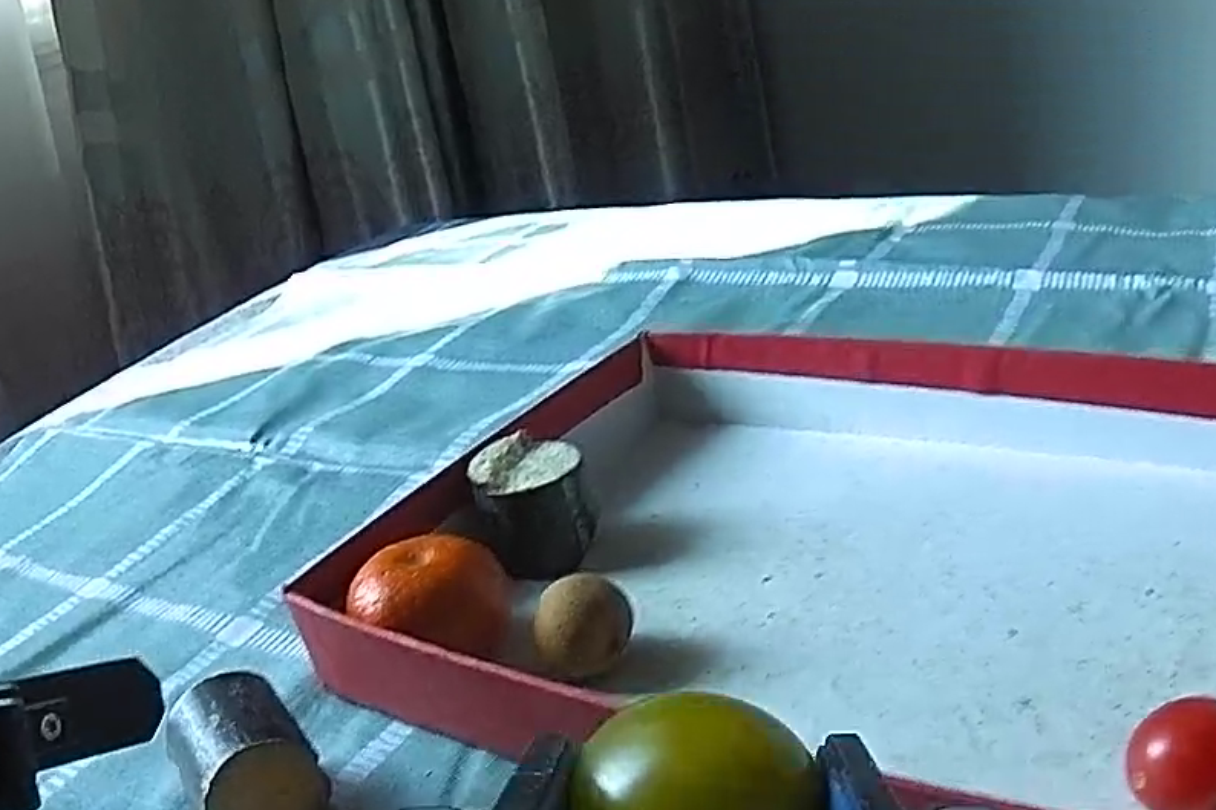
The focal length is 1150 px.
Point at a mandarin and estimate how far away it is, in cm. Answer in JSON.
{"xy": [438, 584], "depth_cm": 29.2}
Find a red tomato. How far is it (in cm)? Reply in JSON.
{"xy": [1186, 764], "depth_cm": 20.6}
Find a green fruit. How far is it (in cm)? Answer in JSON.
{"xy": [692, 792], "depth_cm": 11.7}
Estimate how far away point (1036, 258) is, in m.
0.544
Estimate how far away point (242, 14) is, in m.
0.916
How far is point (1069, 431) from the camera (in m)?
0.350
